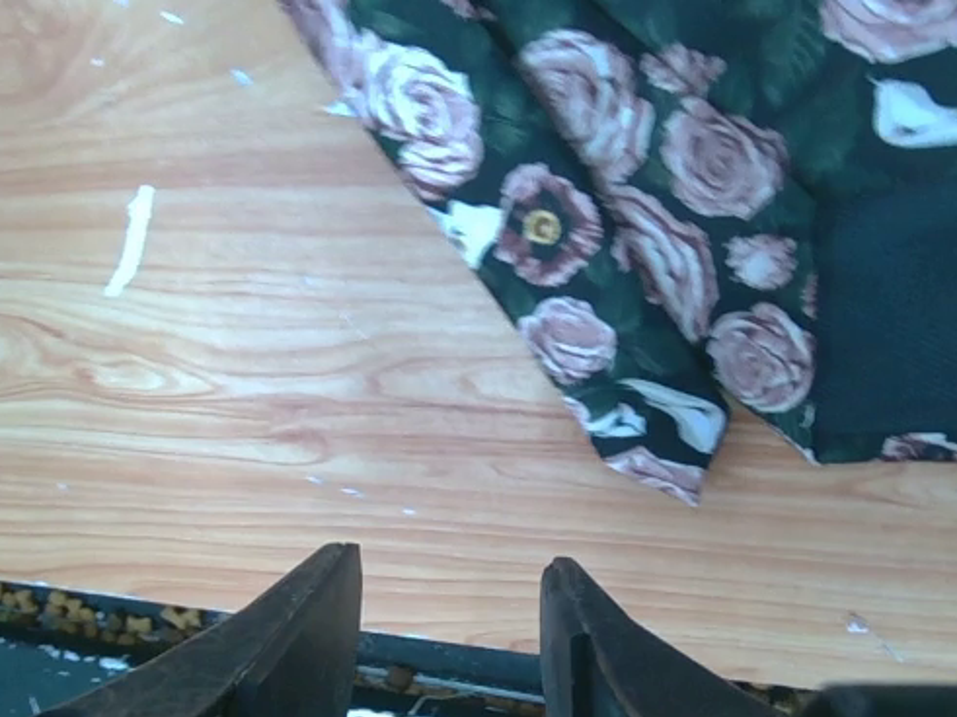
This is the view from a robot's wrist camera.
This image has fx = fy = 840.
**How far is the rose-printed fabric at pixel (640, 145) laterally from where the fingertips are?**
Right 1.5 in

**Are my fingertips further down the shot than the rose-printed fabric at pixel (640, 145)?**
Yes

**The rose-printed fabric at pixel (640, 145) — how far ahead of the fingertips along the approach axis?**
Approximately 2.7 in

